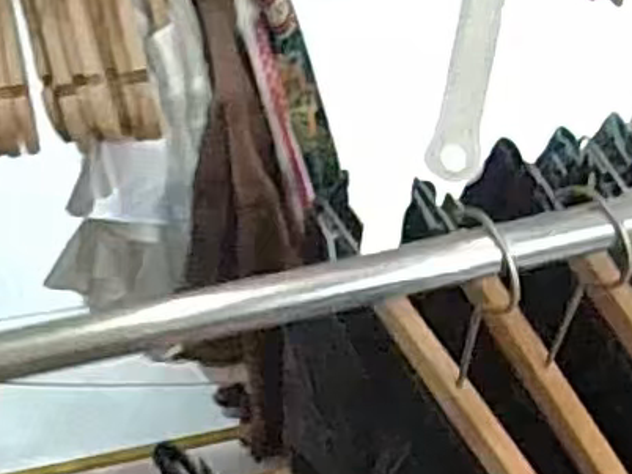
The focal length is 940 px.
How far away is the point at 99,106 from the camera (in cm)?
71.4

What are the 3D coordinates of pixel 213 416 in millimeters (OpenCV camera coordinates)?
(-174, 309, 1611)

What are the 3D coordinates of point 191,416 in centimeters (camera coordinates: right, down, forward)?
(-21.1, 30.7, 160.6)

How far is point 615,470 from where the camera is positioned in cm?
48.2

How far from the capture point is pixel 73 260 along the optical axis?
90.8 cm

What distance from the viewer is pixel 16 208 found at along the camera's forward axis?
1.713 m

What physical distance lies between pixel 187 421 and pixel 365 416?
103.2 centimetres

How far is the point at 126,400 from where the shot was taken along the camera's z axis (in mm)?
1606

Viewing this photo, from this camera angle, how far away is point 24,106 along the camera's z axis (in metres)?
0.724

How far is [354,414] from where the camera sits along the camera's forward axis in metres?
0.634

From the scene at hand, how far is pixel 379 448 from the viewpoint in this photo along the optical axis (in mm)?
618

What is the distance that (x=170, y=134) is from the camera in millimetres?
784

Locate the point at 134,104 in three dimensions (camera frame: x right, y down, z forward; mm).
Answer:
(-136, -99, 727)
